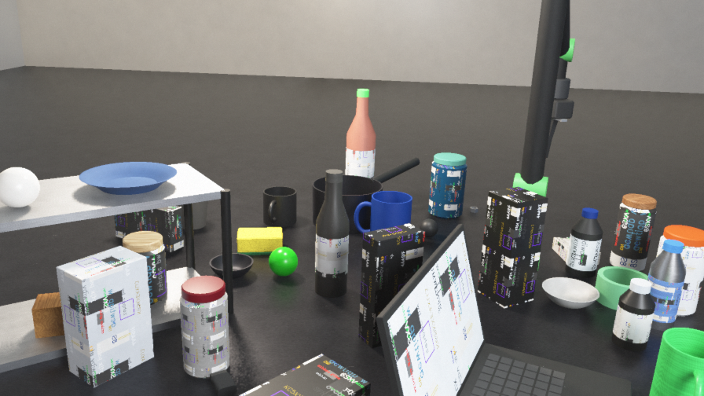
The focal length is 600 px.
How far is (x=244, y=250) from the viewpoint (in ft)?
4.151

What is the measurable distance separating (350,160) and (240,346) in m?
0.726

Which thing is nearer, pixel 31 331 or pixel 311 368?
pixel 311 368

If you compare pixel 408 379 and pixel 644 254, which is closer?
pixel 408 379

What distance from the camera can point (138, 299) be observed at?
85.8 cm

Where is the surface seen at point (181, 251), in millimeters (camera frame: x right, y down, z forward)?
(-360, 112, 1279)

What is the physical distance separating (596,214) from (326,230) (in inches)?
21.60

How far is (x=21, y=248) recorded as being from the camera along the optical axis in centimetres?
126.1

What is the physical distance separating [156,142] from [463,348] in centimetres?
163.8

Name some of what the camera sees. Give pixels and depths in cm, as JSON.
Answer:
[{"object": "jar", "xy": [447, 185], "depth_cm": 149.5}, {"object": "bowl", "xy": [570, 292], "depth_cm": 114.6}, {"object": "mug", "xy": [280, 206], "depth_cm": 141.6}, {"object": "box", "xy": [386, 273], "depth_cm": 91.8}]

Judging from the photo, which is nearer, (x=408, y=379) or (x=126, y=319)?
(x=408, y=379)

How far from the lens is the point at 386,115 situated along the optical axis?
287.6 cm

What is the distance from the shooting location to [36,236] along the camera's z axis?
1323 mm

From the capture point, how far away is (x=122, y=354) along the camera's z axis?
0.857 meters

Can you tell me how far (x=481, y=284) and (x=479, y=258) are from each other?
171mm

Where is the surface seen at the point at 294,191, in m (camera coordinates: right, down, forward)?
(-0.140, -0.016, 1.464)

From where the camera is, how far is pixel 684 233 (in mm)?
1062

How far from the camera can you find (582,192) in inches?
70.64
